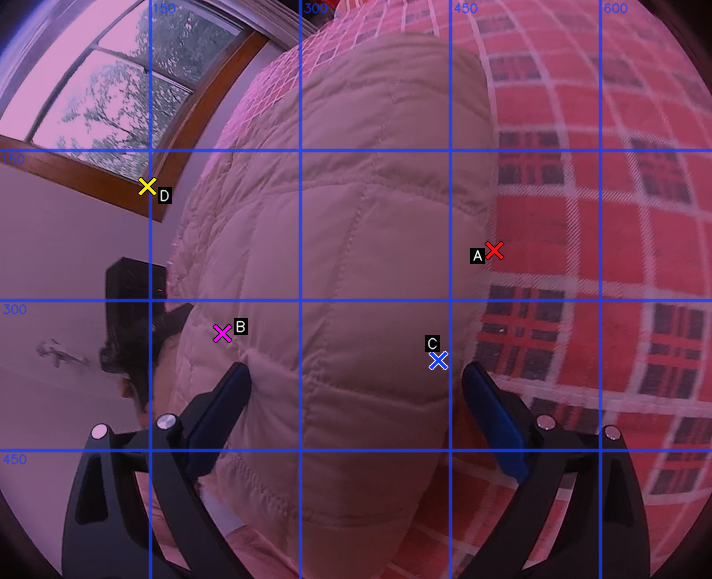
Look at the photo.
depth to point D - 99 cm
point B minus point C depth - 4 cm
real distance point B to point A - 16 cm
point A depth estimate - 14 cm
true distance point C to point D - 152 cm
